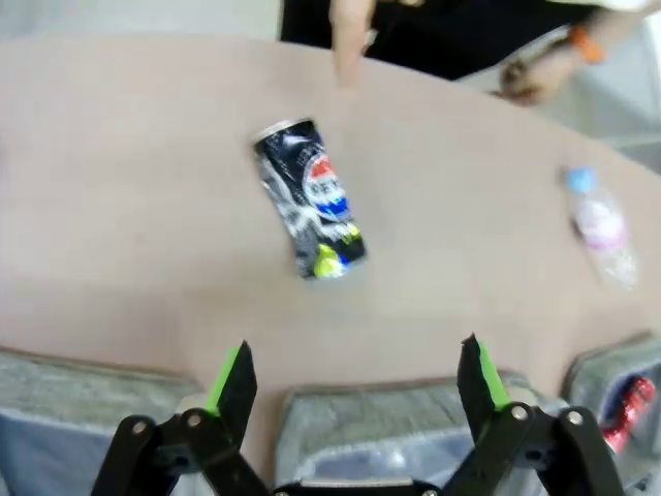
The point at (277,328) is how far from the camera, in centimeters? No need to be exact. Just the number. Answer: 30
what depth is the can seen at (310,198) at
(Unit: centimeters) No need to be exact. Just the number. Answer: 26
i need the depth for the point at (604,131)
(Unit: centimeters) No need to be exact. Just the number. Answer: 154
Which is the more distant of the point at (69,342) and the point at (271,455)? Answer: point at (271,455)
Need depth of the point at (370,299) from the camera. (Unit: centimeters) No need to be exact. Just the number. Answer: 32
